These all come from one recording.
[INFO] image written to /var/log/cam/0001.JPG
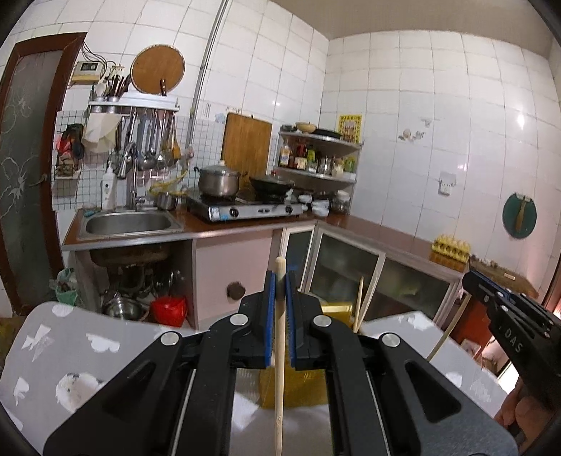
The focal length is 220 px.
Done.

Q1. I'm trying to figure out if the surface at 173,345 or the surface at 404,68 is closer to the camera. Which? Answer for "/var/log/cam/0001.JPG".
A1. surface at 173,345

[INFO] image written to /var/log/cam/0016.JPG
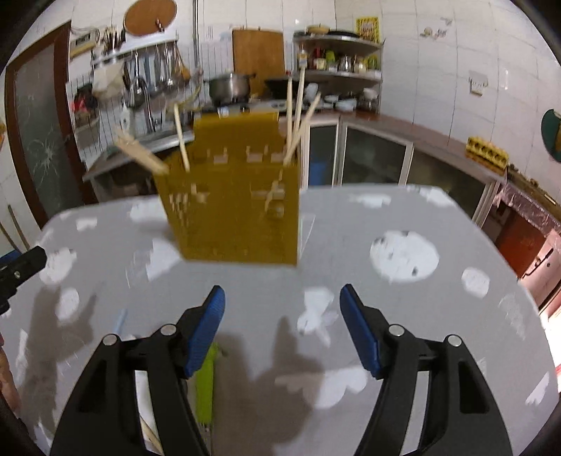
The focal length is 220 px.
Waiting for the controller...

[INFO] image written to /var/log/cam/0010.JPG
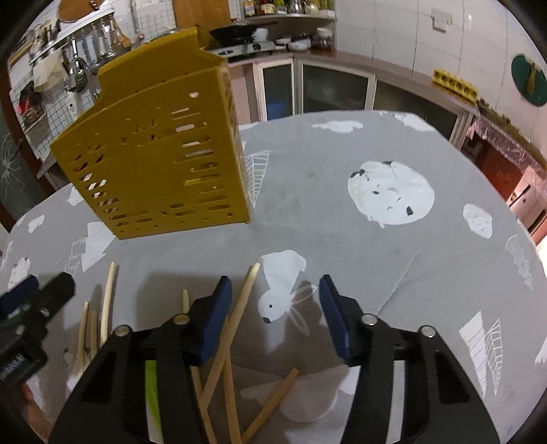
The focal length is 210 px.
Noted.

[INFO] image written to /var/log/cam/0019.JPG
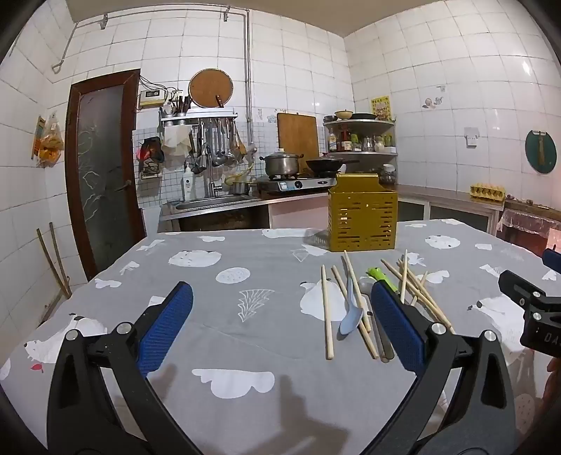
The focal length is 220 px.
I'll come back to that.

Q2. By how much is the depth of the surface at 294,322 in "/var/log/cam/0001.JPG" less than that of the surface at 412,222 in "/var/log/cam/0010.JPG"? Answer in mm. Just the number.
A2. 91

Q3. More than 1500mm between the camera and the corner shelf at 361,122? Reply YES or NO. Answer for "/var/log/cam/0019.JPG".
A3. YES

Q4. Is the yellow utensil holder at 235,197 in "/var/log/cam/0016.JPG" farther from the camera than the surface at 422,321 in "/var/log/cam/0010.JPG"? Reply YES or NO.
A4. YES

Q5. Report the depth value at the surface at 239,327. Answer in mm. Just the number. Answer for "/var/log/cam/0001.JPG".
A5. 74

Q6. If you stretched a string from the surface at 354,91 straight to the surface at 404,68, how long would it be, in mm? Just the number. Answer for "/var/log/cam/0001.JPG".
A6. 581

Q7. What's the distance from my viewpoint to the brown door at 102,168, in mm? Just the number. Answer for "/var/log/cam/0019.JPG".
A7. 1184

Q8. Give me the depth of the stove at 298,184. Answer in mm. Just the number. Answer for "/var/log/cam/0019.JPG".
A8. 1409

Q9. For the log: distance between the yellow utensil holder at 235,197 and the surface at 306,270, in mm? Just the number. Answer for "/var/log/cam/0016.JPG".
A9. 119

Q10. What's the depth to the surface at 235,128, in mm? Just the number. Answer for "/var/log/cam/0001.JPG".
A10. 1517

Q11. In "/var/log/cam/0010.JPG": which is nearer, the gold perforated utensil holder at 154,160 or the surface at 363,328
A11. surface at 363,328

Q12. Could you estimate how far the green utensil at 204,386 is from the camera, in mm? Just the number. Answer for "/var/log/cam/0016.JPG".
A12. 140

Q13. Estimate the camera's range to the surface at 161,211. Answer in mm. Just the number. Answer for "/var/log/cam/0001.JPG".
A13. 1151

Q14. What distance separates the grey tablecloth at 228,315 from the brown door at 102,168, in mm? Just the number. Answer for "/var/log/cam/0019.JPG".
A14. 1662

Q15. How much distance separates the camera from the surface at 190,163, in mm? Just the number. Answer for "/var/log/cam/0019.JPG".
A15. 1475

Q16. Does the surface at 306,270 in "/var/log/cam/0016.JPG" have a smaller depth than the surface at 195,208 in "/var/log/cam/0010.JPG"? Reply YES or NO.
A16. NO

